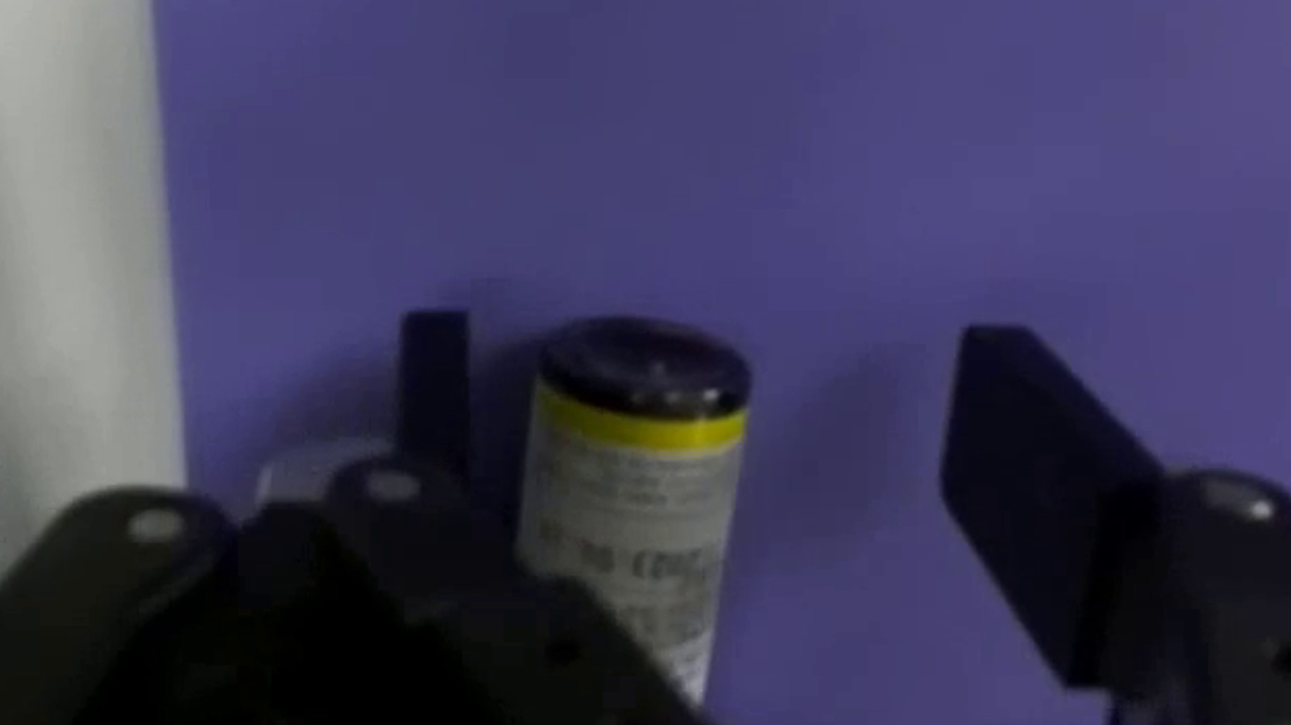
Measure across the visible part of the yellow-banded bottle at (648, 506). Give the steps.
True size: about 2.4 cm
Endpoints: (520, 486), (731, 519)
Apparent size = sqrt((731 - 520)^2 + (519 - 486)^2) = 214 px
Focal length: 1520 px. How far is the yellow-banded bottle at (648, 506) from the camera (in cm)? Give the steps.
Depth = focal length * true size / apparent size = 1520 * 2.4 / 214 = 17.0 cm
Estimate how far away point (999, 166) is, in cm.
17.8
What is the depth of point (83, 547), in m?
0.114
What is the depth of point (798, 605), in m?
0.193
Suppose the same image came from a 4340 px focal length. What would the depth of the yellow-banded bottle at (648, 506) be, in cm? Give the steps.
Depth = focal length * true size / apparent size = 4340 * 2.4 / 214 = 48.7 cm
